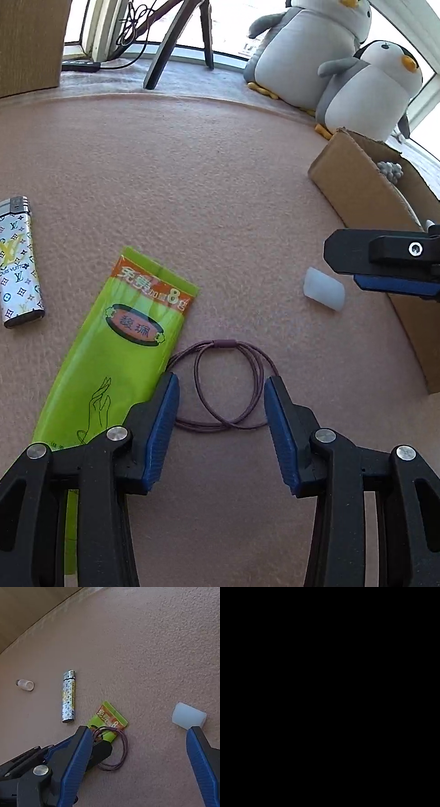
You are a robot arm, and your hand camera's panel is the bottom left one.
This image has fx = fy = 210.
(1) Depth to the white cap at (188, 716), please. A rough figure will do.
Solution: That's 0.18 m.
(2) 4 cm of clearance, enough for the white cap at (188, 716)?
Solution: yes
